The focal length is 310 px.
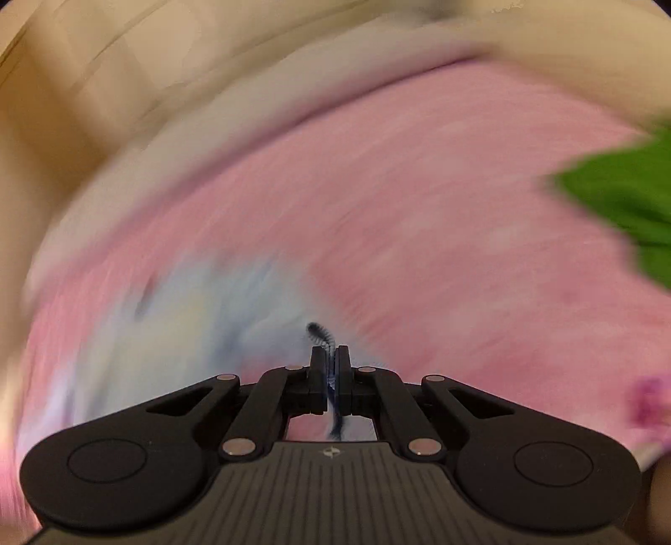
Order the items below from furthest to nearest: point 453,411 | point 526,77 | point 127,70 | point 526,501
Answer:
point 127,70, point 526,77, point 453,411, point 526,501

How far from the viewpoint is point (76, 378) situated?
33.6 cm

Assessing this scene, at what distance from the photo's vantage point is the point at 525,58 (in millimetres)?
460

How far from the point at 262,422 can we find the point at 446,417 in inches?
1.77

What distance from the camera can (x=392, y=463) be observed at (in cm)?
5.2

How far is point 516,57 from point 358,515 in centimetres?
82.7

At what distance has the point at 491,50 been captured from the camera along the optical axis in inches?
21.39

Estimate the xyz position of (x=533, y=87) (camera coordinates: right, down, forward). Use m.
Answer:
(0.429, -0.424, 0.468)

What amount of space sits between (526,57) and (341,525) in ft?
2.65

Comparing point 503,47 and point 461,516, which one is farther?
point 503,47

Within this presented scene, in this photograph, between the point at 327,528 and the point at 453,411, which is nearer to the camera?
the point at 327,528

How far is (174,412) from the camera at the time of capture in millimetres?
73

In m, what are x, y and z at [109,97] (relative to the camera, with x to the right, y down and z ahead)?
(-1.241, -1.038, 1.157)

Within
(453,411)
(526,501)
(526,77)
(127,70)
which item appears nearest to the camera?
(526,501)

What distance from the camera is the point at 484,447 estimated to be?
0.05 m

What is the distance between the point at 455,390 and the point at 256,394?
0.06 m

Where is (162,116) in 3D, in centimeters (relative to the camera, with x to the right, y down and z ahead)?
(-51.1, -50.3, 73.4)

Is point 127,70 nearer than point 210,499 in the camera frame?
No

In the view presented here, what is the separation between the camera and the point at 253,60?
2.453 feet

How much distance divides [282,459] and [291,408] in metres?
0.04

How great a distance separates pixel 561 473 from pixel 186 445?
0.252 ft

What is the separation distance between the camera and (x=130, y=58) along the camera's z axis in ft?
3.62

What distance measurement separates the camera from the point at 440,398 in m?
0.08
